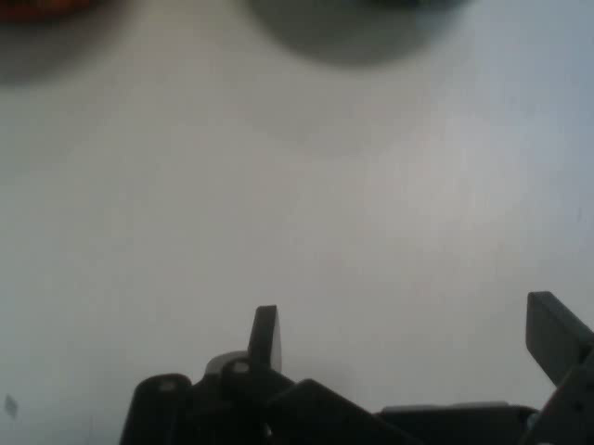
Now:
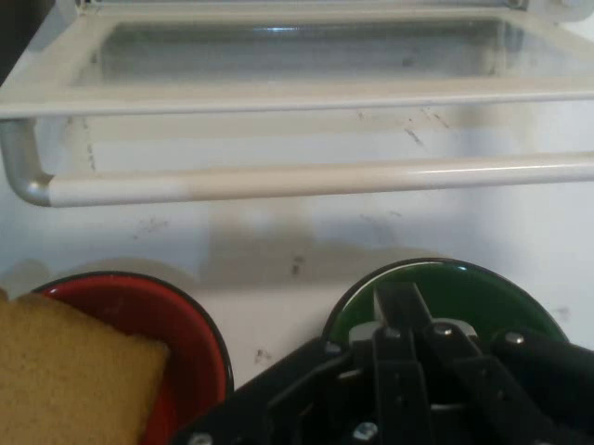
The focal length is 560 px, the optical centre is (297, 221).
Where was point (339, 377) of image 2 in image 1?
moved
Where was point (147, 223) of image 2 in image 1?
out of view
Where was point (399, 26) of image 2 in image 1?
out of view
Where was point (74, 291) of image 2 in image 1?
out of view
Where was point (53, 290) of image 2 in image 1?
out of view
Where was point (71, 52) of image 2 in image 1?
out of view
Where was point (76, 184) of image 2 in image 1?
out of view
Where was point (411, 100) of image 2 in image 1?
out of view
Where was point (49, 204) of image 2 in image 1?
out of view
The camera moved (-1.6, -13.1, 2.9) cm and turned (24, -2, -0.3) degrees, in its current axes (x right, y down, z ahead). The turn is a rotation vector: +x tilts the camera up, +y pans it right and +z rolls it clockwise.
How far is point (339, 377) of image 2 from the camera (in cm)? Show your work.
Same point in image 1: it moved, so can't triangulate
Depth by eye: about 12.9 cm
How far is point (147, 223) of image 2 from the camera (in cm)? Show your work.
Same point in image 1: out of view, so can't triangulate
Depth by eye: about 42.9 cm
